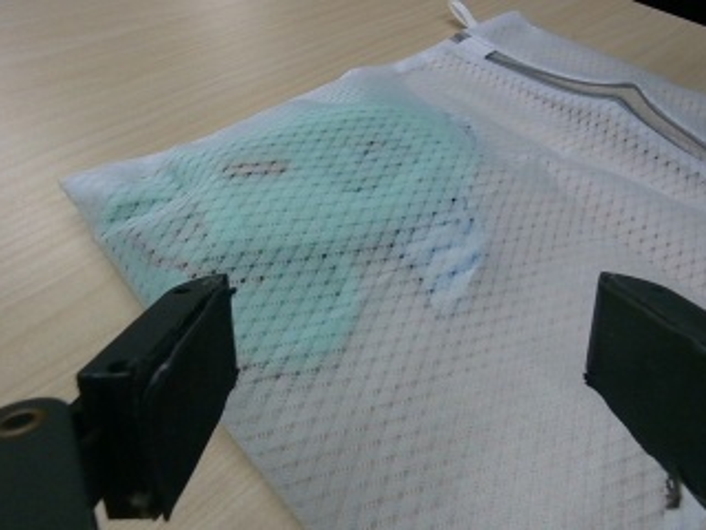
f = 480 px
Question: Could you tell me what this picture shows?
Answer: A white mesh bag with a zipper and something bluish-green inside lies on a light wooden table, between two black gripper jaws.

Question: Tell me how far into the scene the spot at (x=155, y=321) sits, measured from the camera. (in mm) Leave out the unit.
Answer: 80

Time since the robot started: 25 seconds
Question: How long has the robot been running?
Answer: The robot has been running for 25 seconds.

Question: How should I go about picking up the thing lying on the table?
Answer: Grip a fold of the fabric gently and lift slowly so the mesh doesn't snag or tear.

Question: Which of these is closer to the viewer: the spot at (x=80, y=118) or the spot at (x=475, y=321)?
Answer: spot at (x=475, y=321)

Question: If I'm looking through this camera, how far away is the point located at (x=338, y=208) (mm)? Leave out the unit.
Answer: 228

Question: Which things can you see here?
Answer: Mesh bag, bluish-green item, table, black gripper jaws

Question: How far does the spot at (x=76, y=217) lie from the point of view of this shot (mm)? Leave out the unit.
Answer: 256

